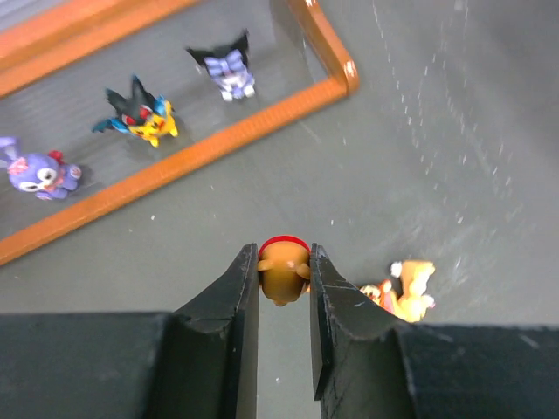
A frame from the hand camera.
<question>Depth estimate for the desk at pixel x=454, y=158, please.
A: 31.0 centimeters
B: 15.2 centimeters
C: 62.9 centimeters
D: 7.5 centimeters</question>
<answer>A</answer>
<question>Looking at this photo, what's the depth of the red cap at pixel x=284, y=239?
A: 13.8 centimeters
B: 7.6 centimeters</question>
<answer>A</answer>
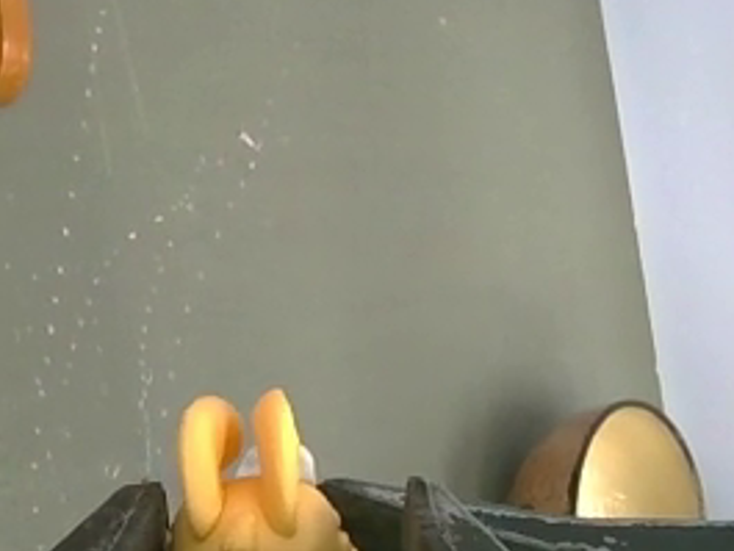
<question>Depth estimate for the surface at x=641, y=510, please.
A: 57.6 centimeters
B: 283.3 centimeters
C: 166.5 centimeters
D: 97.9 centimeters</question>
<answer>A</answer>
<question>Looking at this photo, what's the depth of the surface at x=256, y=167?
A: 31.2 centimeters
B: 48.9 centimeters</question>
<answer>B</answer>
